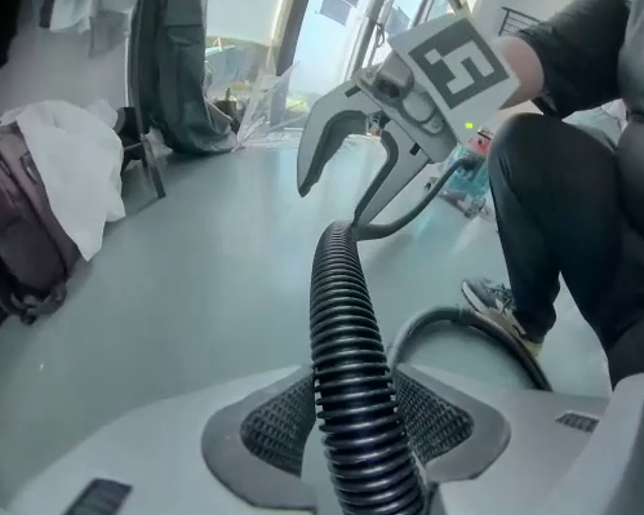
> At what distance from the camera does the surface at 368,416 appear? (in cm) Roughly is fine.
7 centimeters
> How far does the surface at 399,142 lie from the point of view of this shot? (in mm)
147 millimeters
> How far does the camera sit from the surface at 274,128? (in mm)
1276 millimeters
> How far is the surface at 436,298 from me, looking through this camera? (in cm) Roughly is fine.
41 centimeters
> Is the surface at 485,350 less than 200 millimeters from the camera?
no
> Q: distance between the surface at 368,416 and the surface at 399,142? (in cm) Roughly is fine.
20 centimeters
